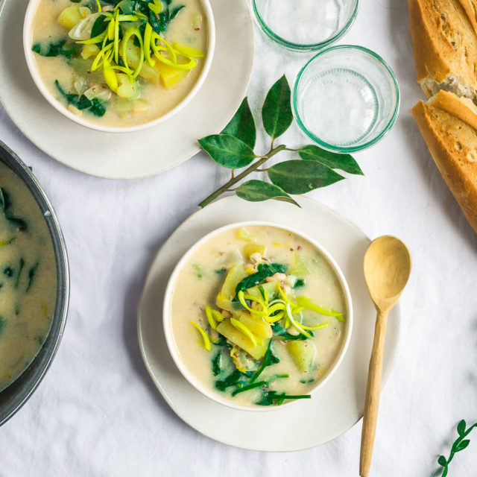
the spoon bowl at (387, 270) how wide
For the spoon bowl at (387, 270), the width is 3.8cm.

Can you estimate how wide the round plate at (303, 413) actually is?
To fit around the round plate at (303, 413), the fingers should spread 21.1cm.

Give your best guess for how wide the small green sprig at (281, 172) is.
For the small green sprig at (281, 172), the width is 10.3cm.

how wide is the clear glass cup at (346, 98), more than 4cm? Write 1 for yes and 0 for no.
1

